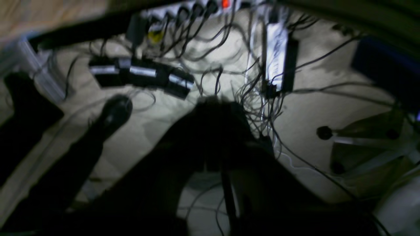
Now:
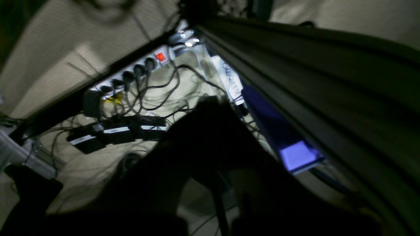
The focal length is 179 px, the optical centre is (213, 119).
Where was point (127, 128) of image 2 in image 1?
[154, 73]
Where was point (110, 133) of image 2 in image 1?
[134, 73]
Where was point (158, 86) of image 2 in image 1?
[203, 39]
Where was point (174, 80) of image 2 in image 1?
[220, 37]
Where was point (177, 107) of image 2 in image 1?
[209, 68]
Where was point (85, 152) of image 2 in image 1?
[101, 85]
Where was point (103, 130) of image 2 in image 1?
[130, 67]
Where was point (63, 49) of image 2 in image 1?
out of view
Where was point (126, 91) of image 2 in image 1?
[168, 31]
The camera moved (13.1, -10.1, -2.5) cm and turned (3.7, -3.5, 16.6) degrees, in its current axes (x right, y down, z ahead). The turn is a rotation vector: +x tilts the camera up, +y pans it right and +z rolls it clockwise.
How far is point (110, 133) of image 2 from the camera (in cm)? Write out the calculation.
Same point in image 1: (134, 73)
Lens distortion: small
Corrected for the turn = (134, 73) rotated by (-3.7, 3.5, -16.6) degrees = (140, 108)
Disparity in x = 140 - 110 = 30 px
Pixels from centre = 140 - 213 = -73 px
Depth = (focal length × move right - pixels from centre × move ahead) / disparity = (179 × 13.1 - (-73) × (-2.5)) / 30 = (2344.9 - 182.5) / 30 = 2162.4 / 30 = 72.1 cm
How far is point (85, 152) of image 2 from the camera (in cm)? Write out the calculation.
Same point in image 1: (101, 85)
Lens distortion: small
Corrected for the turn = (101, 85) rotated by (-3.7, 3.5, -16.6) degrees = (113, 128)
Disparity in x = 113 - 85 = 28 px
Pixels from centre = 113 - 213 = -100 px
Depth = (focal length × move right - pixels from centre × move ahead) / disparity = (179 × 13.1 - (-100) × (-2.5)) / 28 = (2344.9 - 250) / 28 = 2094.9 / 28 = 74.8 cm
